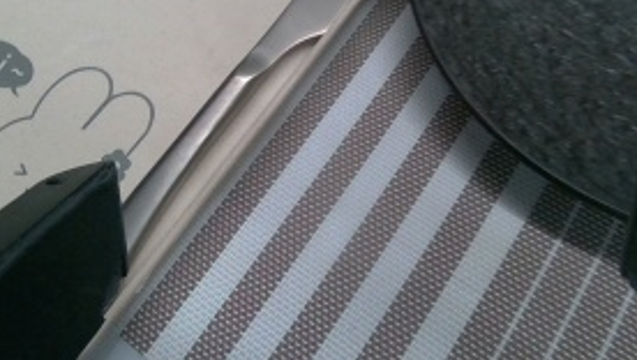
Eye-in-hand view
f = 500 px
Q: Which of the two, the spot at pixel x=432, y=174 or the spot at pixel x=17, y=305, is further from the camera?
A: spot at pixel x=432, y=174
Q: Can you measure the spot at pixel x=432, y=174 to the spot at pixel x=125, y=305? I need it in cm. Leave out the unit.
A: 11.2
Q: What's the camera depth reading for the spot at pixel x=511, y=234? I need it in cm. Leave out the unit.
A: 16.9
Q: how far away is the spot at pixel x=381, y=155 from the camera in this shot
I need it in cm. Leave out the unit.
A: 18.2
Q: Tell me if the spot at pixel x=361, y=250 is nearer to the camera than 40 cm. True or false?
A: True
Q: Give me the range from the camera to the spot at pixel x=125, y=305. I need it in cm. Leave out the unit.
A: 16.6
Q: Report the point-to-point distance between the spot at pixel x=481, y=107 and the spot at pixel x=17, y=305. I need it in cm. Leave out the unit.
A: 13.6
